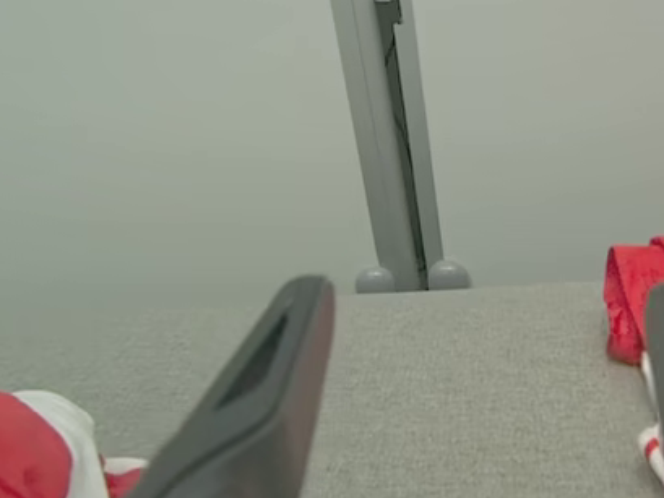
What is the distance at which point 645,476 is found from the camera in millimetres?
275

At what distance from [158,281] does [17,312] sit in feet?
0.543

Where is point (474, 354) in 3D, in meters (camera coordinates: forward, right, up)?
(0.378, 0.069, -0.051)

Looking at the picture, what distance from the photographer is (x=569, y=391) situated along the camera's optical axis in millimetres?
332

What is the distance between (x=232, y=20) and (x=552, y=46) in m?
0.272

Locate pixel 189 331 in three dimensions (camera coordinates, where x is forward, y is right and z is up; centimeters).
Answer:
(46.8, -7.7, -4.6)

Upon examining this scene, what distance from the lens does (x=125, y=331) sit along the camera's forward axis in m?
0.483

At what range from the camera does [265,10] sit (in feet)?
2.277

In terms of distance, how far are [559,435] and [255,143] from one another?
498mm

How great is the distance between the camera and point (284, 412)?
8.5cm

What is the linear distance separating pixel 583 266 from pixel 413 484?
1.575 feet

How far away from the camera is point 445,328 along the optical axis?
16.30 inches

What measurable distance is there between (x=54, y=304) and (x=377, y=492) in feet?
2.129

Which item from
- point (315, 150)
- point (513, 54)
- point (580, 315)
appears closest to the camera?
point (580, 315)

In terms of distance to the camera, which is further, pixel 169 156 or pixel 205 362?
pixel 169 156

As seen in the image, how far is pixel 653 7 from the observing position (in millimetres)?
613

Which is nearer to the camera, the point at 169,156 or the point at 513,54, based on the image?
the point at 513,54

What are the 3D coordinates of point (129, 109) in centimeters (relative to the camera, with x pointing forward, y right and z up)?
(76.2, -17.7, 12.6)

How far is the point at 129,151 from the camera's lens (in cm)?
78.1

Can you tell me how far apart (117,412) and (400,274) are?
1.373 ft

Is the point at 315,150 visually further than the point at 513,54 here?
Yes

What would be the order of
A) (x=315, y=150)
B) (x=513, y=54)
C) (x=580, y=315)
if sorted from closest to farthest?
(x=580, y=315) → (x=513, y=54) → (x=315, y=150)

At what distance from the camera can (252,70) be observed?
71.9 centimetres
